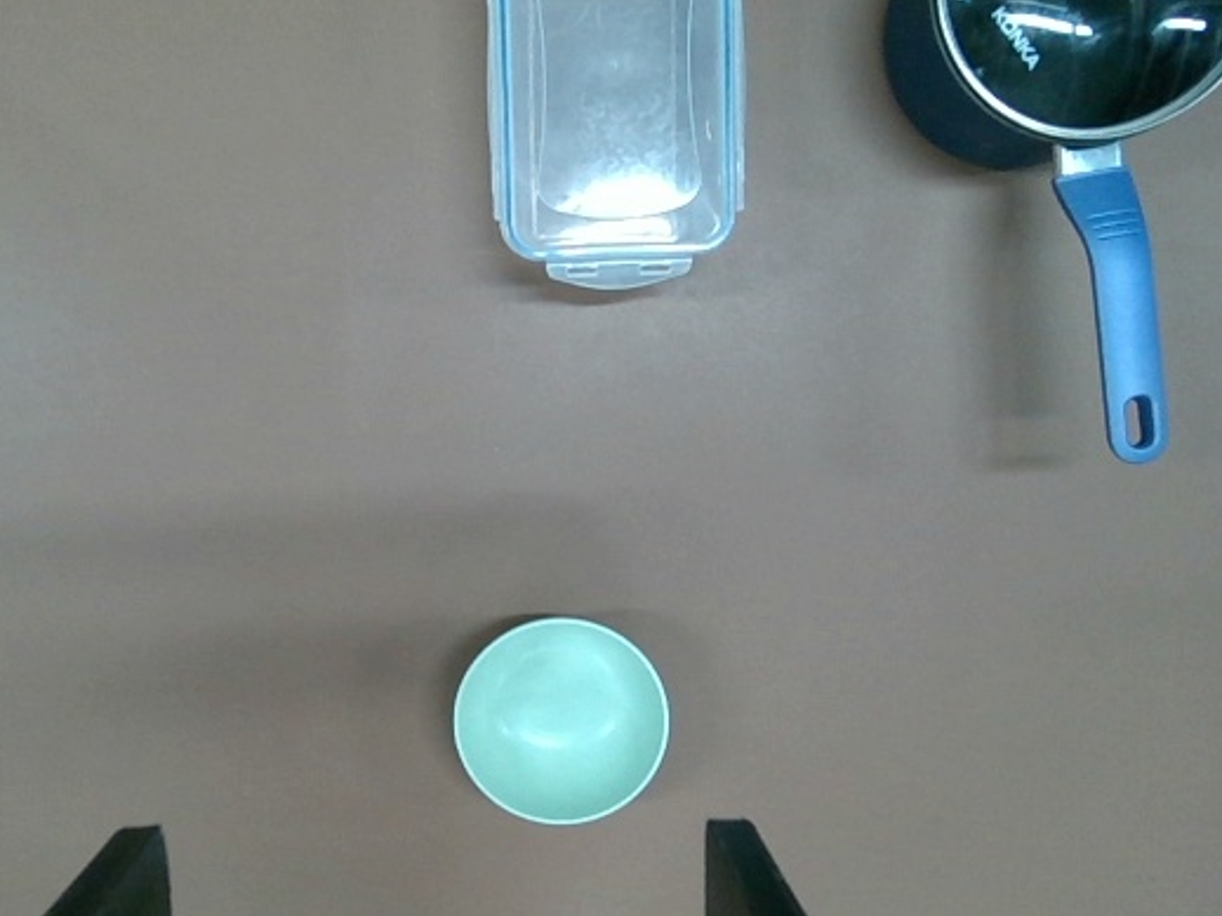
1. How wide does the green bowl measure? Roughly is fine.
136 mm
2. Checking: how far is the green bowl from my camera right now? Roughly is fine.
622 mm
